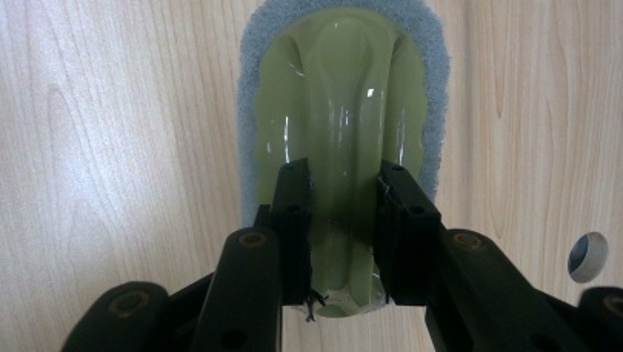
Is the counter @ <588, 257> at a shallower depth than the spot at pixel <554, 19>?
no
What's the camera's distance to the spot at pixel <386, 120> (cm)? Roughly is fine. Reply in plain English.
From the lens, the spot at pixel <386, 120> is about 11 centimetres away.
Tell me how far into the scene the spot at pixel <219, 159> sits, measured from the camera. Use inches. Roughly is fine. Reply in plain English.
Seen from the camera, the spot at pixel <219, 159> lies at a depth of 8 inches.
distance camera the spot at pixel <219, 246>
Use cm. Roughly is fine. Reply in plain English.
In this image, the depth of the spot at pixel <219, 246> is roughly 20 centimetres.
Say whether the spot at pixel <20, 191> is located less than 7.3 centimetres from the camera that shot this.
no
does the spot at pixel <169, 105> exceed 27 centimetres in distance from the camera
no
